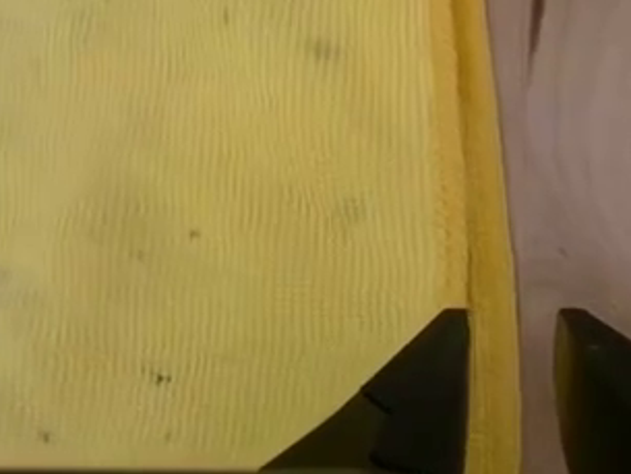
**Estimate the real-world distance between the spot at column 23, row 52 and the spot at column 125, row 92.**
approximately 0.027 m

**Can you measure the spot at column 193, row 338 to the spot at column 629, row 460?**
approximately 0.097 m

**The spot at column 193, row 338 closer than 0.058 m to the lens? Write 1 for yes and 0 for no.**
0

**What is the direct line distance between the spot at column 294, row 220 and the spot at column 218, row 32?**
approximately 0.045 m

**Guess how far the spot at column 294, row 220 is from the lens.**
approximately 0.140 m

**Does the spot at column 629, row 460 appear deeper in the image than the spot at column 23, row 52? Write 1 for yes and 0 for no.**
0

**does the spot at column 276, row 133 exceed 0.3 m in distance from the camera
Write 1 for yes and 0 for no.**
0

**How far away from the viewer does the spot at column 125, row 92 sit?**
approximately 0.156 m

